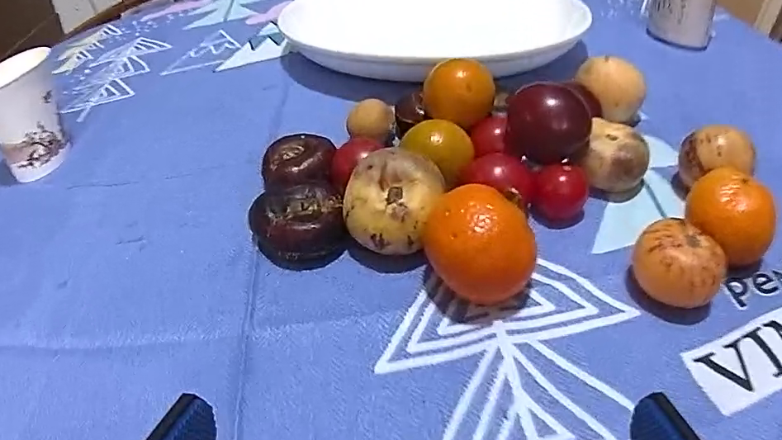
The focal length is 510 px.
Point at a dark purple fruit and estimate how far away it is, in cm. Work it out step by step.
Location: (294, 159)
Edge pixels: (260, 165), (332, 155)
Apparent size = sqrt((332 - 260)^2 + (165 - 155)^2) = 73 px
Real size: about 3.8 cm
Distance from the camera = focal length * real size / apparent size = 510 * 3.8 / 73 = 26.5 cm
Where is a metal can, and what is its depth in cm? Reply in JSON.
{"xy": [679, 14], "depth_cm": 38.9}
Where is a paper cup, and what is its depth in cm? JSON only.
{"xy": [14, 100], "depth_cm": 25.1}
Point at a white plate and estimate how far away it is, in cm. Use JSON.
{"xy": [390, 25], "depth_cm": 42.1}
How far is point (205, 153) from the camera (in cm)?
29.4
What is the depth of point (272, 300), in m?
0.209
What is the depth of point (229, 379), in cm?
18.0
